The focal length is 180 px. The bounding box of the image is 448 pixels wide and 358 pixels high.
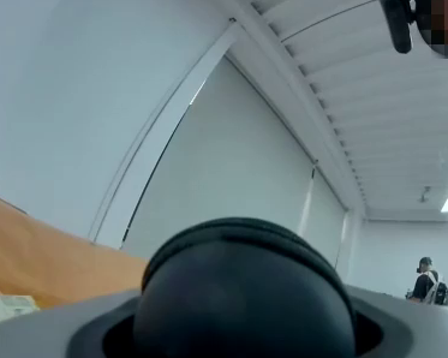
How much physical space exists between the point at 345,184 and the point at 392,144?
982 millimetres

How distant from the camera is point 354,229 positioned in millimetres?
2930

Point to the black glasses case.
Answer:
(244, 330)

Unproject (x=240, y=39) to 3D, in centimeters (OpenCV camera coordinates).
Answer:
(10.6, -113.5, 128.7)

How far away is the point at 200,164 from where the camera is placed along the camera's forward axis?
110.3 cm

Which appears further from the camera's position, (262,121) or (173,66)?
(262,121)

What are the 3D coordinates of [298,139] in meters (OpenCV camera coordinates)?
(0.874, -0.479, 2.034)

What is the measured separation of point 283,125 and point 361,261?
10.652 ft

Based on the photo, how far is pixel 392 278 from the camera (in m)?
2.230

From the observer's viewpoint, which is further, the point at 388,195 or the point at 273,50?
the point at 388,195

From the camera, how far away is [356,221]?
9.958 feet

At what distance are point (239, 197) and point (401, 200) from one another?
3.597 metres

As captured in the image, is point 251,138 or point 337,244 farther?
point 337,244

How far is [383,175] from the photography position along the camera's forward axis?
2.332 metres

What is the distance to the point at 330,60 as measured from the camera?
1.385 meters

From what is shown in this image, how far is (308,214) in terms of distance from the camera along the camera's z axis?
6.617ft

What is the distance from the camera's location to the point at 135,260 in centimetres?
62.2

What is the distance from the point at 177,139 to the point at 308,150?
1.763 m
